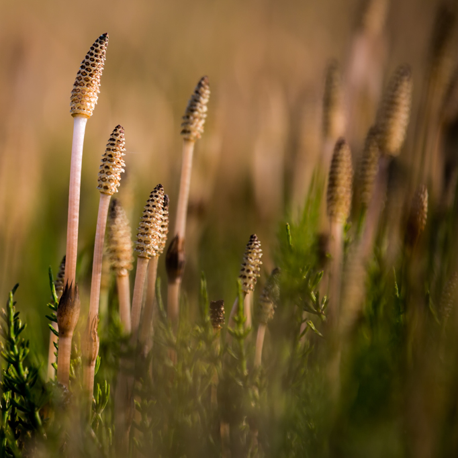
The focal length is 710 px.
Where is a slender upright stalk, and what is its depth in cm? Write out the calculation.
Pixel: (107, 193)
Edges: (90, 403), (119, 125)
Span in pixels = √((119 − 90)² + (403 − 125)²) = 280 px
Actual span ≈ 11.5 cm
Depth = focal length × actual span / span in pixels = 710 × 11.5 / 280 = 29.2 cm
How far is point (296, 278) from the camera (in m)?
0.30
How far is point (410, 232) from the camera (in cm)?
33.1
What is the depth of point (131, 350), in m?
0.30
